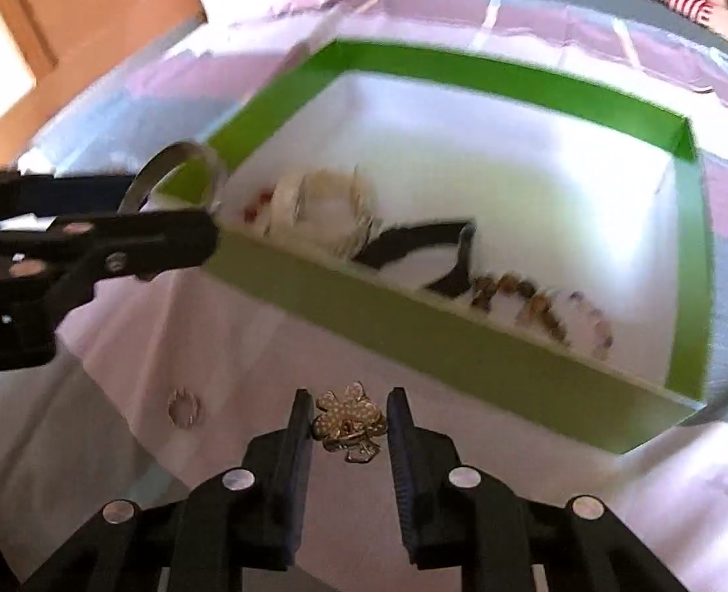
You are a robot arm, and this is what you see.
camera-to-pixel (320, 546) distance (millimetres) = 160
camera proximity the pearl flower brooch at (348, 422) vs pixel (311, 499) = pearl flower brooch at (348, 422)
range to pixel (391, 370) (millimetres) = 205
